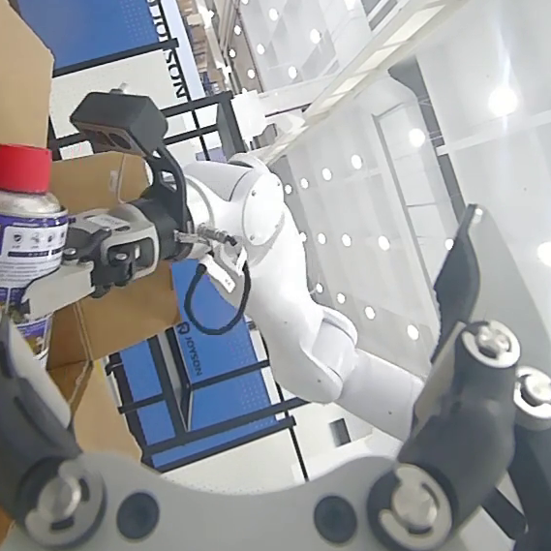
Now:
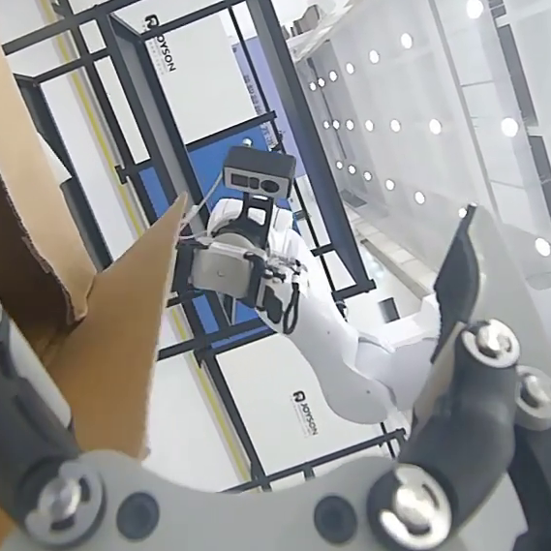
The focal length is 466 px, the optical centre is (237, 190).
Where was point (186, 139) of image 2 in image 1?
hidden
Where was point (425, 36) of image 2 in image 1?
[373, 159]
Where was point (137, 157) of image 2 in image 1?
hidden
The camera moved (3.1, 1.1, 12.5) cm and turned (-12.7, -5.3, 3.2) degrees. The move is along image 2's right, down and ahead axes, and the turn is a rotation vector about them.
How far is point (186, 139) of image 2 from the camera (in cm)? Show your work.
Same point in image 1: hidden, so can't triangulate
Depth ≈ 319.5 cm
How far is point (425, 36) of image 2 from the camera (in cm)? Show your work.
Same point in image 1: (373, 159)
Lens distortion: small
Without the rotation = (373, 159) rotated by (12.7, 5.3, -3.2) degrees = (423, 39)
Parallax in y = 39 − 36 = 3 px, too small to triangulate
Depth ≈ 572.1 cm
